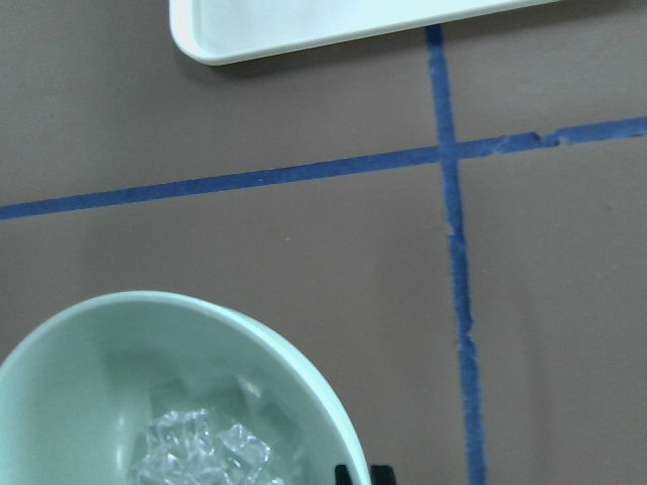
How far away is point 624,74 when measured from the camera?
0.839ft

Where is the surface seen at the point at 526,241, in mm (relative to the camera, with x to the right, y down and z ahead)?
(111, 1, 258)

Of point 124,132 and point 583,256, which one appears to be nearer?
point 583,256

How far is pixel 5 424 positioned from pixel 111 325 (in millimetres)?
57

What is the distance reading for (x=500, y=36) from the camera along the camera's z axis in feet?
0.893

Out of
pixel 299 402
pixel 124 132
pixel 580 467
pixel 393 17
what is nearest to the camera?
pixel 299 402

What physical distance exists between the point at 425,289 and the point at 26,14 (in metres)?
0.356

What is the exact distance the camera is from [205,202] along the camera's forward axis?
0.303m

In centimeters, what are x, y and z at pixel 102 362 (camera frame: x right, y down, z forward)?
(-9.2, 5.0, 19.4)

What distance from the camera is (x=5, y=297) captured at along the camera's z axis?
0.328m

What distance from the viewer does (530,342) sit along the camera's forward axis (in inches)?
9.95

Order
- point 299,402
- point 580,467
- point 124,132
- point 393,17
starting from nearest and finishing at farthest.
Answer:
point 299,402 → point 580,467 → point 393,17 → point 124,132

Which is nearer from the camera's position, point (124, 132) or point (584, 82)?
point (584, 82)

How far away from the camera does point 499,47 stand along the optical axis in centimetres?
27.2

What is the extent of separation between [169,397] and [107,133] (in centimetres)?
20.7

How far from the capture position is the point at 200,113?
310mm

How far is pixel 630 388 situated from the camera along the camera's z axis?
240mm

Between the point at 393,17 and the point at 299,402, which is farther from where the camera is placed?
the point at 393,17

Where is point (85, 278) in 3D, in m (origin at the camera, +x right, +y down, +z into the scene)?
(-0.162, 0.025, 0.316)

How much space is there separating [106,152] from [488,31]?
259 millimetres

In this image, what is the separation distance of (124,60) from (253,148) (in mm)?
119

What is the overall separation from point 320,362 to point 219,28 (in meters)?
0.225

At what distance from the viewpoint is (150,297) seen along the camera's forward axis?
18.5 centimetres
